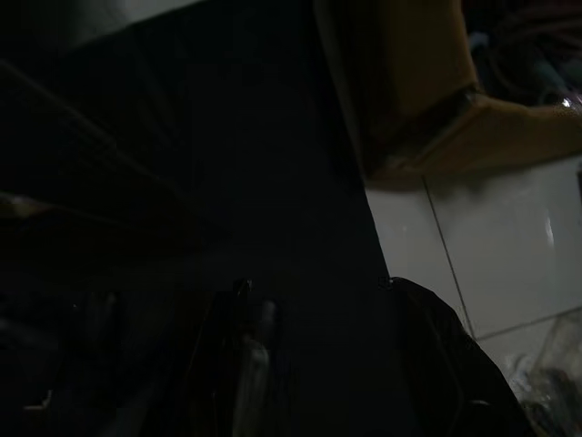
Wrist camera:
From the lens, the spot at (x=557, y=401) is about 51.7 centimeters away.
The spot at (x=544, y=387) has a depth from the camera of 52.5 centimeters.
From where the picture was taken, the spot at (x=432, y=330) is about 8.2 centimeters away.
Looking through the camera, the spot at (x=416, y=320) is about 8.8 centimeters away.
